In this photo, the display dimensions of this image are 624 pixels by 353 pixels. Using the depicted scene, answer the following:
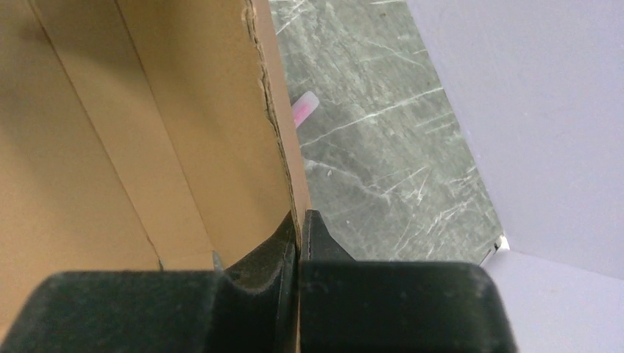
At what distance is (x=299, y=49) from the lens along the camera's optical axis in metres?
0.40

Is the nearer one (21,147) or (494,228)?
(21,147)

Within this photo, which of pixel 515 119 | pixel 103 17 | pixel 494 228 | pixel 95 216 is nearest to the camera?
pixel 103 17

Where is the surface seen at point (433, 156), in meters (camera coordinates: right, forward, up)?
(0.192, 0.529, 0.031)

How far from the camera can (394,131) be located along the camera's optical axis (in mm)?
485

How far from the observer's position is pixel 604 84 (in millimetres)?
368

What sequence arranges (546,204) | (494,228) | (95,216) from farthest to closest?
1. (494,228)
2. (546,204)
3. (95,216)

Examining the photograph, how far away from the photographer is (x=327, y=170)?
0.44 m

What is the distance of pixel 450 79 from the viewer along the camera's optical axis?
1.691ft

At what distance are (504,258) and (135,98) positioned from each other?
0.71 meters

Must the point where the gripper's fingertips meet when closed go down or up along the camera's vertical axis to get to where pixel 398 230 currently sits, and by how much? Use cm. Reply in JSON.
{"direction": "down", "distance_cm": 6.9}

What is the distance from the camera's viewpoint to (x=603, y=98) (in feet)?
1.24

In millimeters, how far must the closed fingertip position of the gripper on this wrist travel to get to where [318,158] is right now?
282

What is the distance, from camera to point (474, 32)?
44.1 cm

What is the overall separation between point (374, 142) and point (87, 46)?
0.35 metres

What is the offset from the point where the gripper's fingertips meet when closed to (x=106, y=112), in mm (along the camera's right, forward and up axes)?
(-177, 124, 72)

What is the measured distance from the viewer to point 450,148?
1.793ft

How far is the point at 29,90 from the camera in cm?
24.9

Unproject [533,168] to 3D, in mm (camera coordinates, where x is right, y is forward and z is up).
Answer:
(345, 507, 10)

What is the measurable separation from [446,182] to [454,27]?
0.24m

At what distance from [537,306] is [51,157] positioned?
70.6cm

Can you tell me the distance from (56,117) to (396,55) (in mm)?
420

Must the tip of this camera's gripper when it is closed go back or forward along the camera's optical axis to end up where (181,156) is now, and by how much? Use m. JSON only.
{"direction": "forward", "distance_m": 0.149}

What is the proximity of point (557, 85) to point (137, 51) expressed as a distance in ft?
1.58

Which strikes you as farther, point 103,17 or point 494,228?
point 494,228

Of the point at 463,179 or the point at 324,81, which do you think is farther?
the point at 463,179

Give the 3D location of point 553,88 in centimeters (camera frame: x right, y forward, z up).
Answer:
(30.7, 41.1, 11.2)
